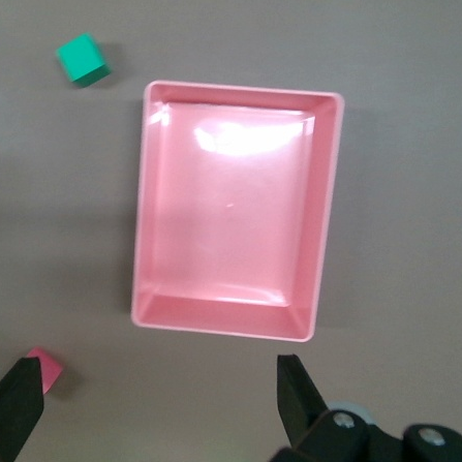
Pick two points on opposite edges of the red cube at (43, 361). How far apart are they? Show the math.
True size ≈ 7.1 cm
Edge pixels: (37, 346), (54, 384)
Size in the image = √((54 − 37)² + (384 − 346)²) = 42 px
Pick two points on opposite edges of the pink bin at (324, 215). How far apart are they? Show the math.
True size ≈ 24.7 cm
Edge pixels: (137, 201), (329, 218)
Size in the image = √((329 − 137)² + (218 − 201)²) = 193 px
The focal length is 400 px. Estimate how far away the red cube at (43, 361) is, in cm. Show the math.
Depth = focal length × true size ÷ size in the image = 400 × 7.1 ÷ 42 = 67.6 cm
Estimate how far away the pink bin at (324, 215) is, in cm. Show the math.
Depth = focal length × true size ÷ size in the image = 400 × 24.7 ÷ 193 = 51.2 cm
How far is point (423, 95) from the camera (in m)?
0.566
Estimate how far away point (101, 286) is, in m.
0.642
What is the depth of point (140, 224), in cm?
52.5
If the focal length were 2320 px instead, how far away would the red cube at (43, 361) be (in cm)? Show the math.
Depth = focal length × true size ÷ size in the image = 2320 × 7.1 ÷ 42 = 392.2 cm
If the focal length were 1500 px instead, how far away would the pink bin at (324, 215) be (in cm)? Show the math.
Depth = focal length × true size ÷ size in the image = 1500 × 24.7 ÷ 193 = 192.0 cm
